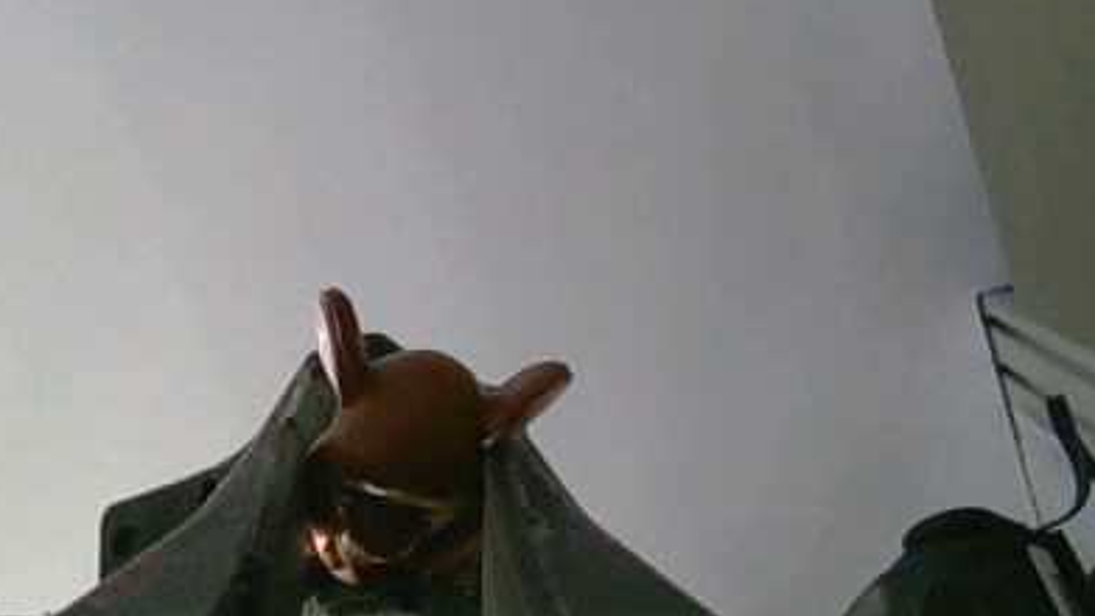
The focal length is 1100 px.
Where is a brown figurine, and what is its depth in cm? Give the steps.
Position in the image: (396, 457)
Edge pixels: (367, 577), (440, 353)
Size in pixels = sqrt((440 - 367)^2 + (577 - 353)^2) = 236 px
Actual size: about 2.8 cm
Distance from the camera = focal length * actual size / size in pixels = 1100 * 2.8 / 236 = 13.1 cm
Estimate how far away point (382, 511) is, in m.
0.128
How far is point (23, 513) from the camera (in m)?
0.736
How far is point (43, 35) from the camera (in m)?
0.679
